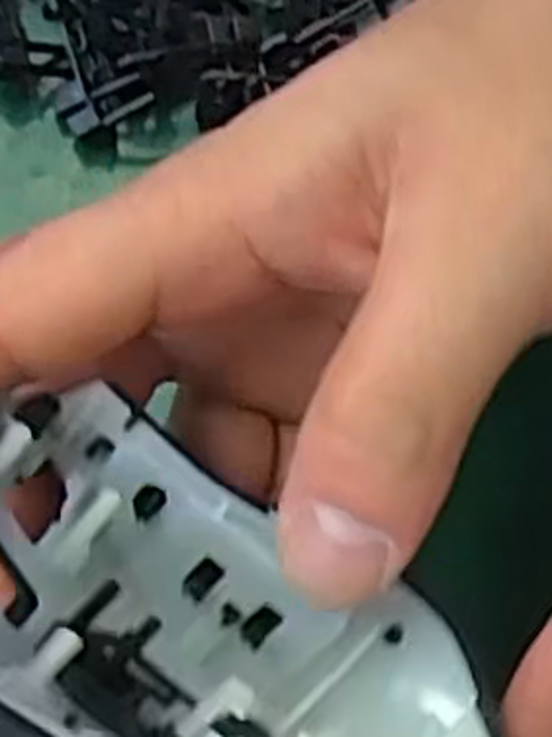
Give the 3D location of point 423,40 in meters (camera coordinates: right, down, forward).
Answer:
(0.025, -0.055, 0.222)

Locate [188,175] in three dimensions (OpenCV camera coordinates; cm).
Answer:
(-1.4, -3.1, 21.1)

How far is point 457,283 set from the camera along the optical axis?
0.651ft

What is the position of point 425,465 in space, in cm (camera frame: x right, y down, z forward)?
(2.4, 1.5, 20.2)

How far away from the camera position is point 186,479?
21.4 centimetres

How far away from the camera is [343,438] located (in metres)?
0.202

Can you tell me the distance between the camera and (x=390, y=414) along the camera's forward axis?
7.83 inches

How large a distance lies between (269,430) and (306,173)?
63 mm

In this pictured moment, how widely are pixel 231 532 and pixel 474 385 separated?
48 millimetres

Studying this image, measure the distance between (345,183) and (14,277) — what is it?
55 millimetres

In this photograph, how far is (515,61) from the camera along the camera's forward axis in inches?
8.52

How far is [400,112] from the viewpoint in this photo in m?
0.211

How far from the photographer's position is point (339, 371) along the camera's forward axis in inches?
8.17

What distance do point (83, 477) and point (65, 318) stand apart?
0.029 m

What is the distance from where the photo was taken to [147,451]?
0.214m

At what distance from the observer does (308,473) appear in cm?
20.7
